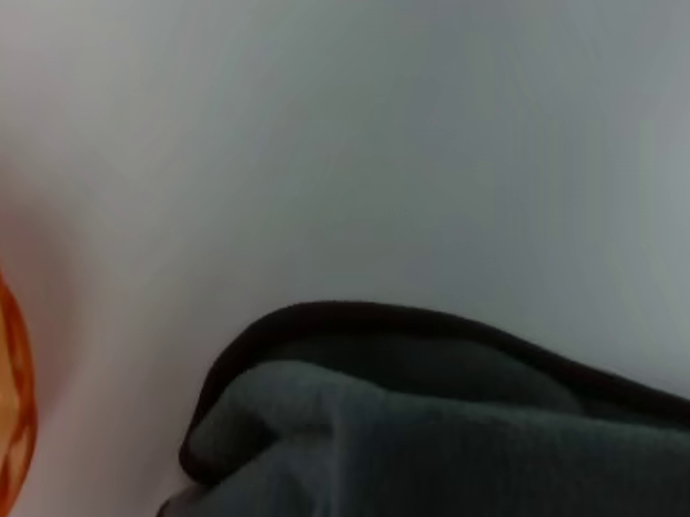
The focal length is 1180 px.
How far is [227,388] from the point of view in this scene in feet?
1.003

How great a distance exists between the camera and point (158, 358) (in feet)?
1.130

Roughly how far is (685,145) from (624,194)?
0.070ft

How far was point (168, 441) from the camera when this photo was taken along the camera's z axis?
13.59 inches

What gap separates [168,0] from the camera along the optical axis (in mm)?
344

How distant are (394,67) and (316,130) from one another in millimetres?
29

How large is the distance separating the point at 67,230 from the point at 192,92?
5.6cm

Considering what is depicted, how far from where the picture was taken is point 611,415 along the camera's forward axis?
325 millimetres

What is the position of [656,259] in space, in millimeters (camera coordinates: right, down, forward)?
(85, 0, 340)

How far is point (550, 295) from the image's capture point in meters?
0.340

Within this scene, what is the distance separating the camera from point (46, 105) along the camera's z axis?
34.6 cm

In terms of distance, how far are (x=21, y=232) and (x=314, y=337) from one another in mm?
94

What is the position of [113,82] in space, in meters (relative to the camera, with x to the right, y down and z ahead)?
(-0.069, -0.052, 0.344)

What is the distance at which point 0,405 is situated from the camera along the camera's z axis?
0.345 m

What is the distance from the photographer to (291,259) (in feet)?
1.124

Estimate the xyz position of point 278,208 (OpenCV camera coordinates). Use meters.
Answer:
(-0.019, -0.015, 0.343)

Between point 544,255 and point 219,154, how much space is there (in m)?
0.097

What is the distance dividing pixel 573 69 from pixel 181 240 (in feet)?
0.399
